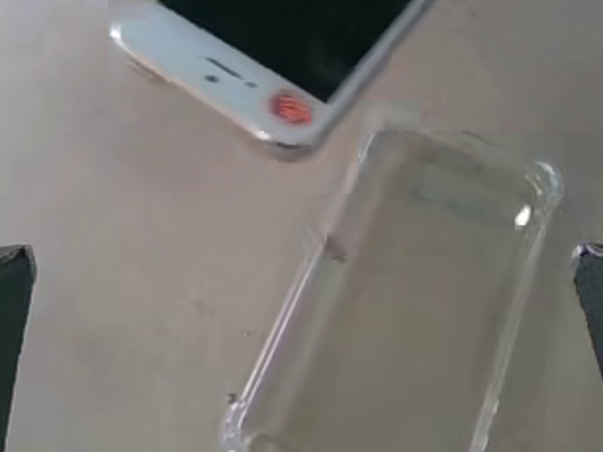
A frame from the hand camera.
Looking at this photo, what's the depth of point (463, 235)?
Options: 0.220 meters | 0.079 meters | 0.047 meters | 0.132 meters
0.220 meters

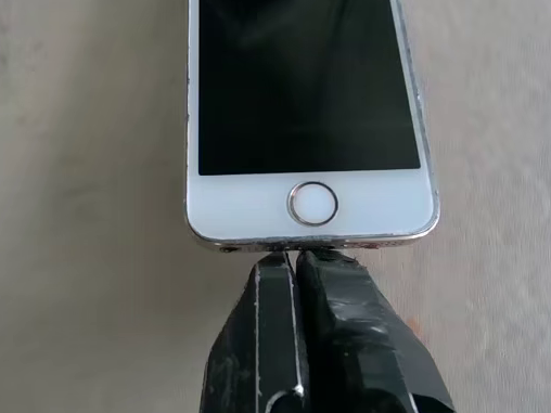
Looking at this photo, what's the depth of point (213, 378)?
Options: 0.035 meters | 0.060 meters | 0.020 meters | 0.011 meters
0.060 meters

